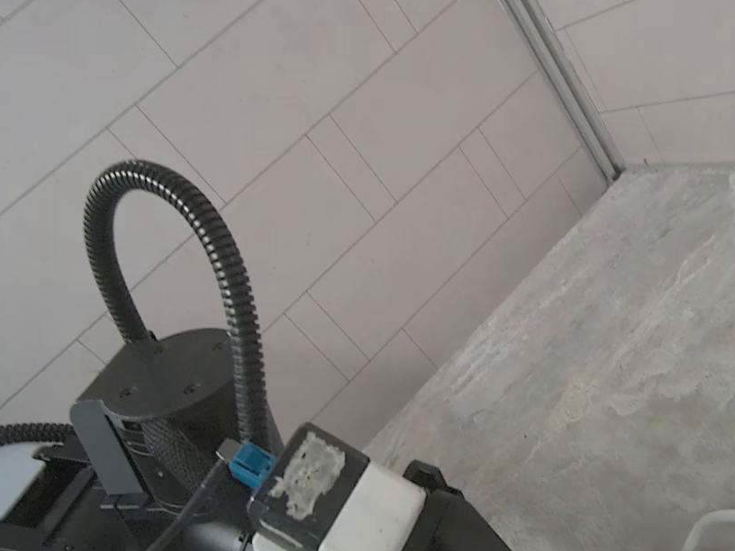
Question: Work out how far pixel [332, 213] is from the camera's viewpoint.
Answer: 0.809 m

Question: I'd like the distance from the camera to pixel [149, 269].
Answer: 0.773 m

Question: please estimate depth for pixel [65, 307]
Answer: 0.762 m

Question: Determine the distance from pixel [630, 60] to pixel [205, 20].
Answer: 0.493 m

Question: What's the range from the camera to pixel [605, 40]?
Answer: 0.718 m

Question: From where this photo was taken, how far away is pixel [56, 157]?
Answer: 0.743 m

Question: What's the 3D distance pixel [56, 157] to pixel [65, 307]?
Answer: 0.151 m

